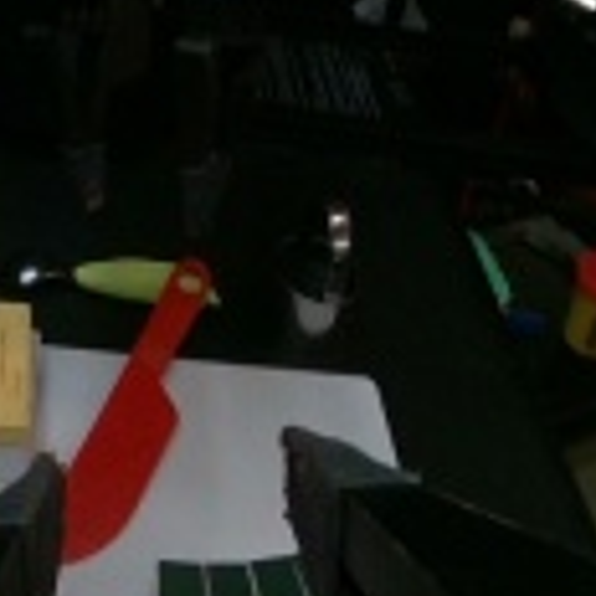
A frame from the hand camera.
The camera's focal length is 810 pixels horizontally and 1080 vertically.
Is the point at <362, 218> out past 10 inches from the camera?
yes

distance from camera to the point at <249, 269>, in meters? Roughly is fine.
approximately 0.58 meters

